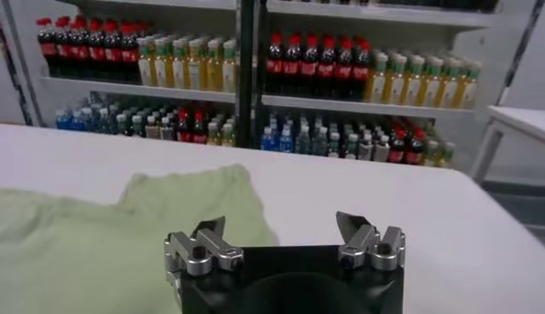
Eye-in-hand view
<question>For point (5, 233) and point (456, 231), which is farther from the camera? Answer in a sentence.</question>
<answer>Of the pair point (5, 233) and point (456, 231), the one farther out is point (456, 231).</answer>
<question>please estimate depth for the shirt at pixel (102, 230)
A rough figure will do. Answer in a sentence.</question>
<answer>The range from the camera to the shirt at pixel (102, 230) is 310 mm.</answer>
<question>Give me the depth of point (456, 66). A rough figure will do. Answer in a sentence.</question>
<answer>The picture puts point (456, 66) at a depth of 1093 mm.</answer>
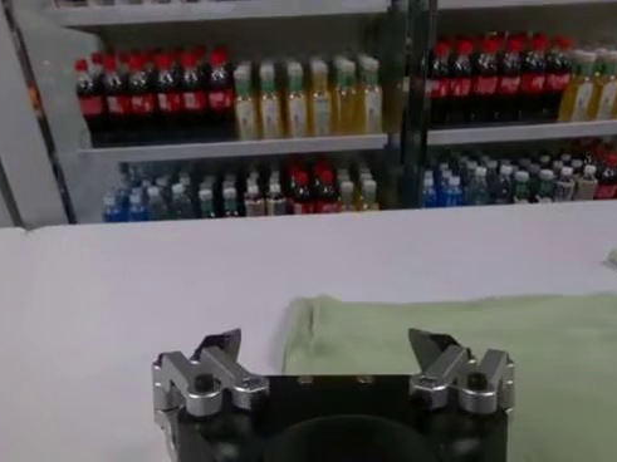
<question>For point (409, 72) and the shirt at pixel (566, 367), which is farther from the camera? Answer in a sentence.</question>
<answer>Of the pair point (409, 72) and the shirt at pixel (566, 367), the one farther out is point (409, 72).</answer>
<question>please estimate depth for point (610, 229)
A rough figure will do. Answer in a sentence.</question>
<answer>The range from the camera to point (610, 229) is 476 mm.</answer>
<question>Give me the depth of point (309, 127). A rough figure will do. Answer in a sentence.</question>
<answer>The picture puts point (309, 127) at a depth of 1210 mm.</answer>
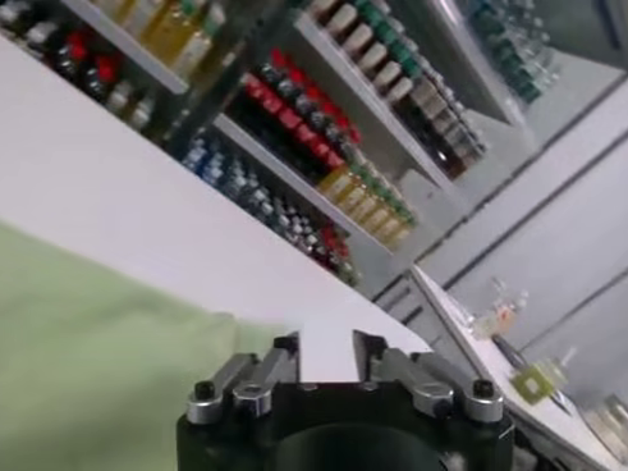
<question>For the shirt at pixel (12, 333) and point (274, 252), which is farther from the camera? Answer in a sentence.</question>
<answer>Of the pair the shirt at pixel (12, 333) and point (274, 252), the one farther out is point (274, 252).</answer>
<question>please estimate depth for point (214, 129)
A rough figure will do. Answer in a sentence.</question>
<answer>The range from the camera to point (214, 129) is 1464 mm.</answer>
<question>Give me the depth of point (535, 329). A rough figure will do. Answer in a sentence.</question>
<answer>The picture puts point (535, 329) at a depth of 3222 mm.</answer>
